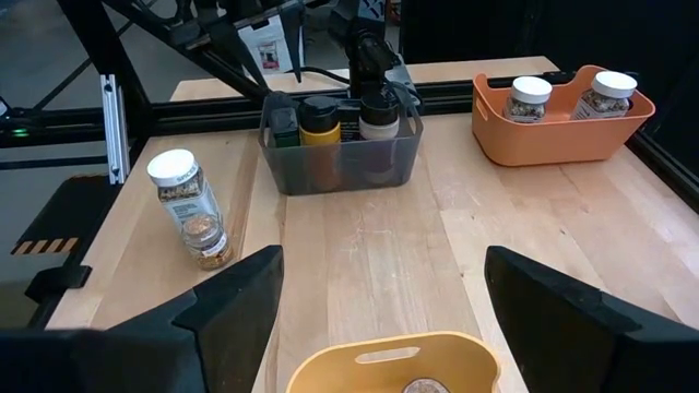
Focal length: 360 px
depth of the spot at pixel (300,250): 40.0 cm
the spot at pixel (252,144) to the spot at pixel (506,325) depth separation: 45.0 cm
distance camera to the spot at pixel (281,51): 207.2 cm
